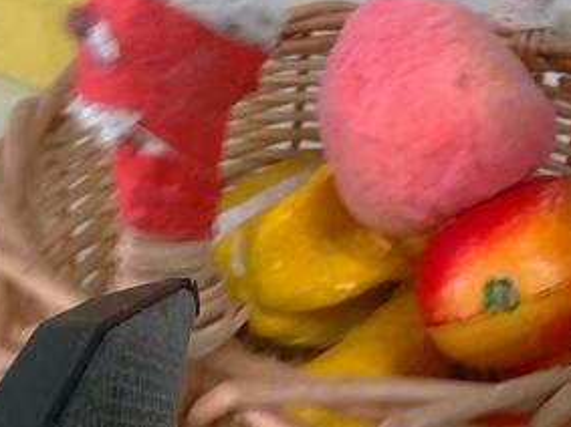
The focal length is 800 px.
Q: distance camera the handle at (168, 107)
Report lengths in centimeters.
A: 11.0cm
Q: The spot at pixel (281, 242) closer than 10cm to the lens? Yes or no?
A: no
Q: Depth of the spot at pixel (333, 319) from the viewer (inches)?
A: 9.2in
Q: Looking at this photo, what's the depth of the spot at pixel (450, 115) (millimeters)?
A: 192mm
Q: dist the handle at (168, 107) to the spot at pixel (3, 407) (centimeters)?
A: 5.1cm
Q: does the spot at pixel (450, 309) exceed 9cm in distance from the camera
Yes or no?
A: yes
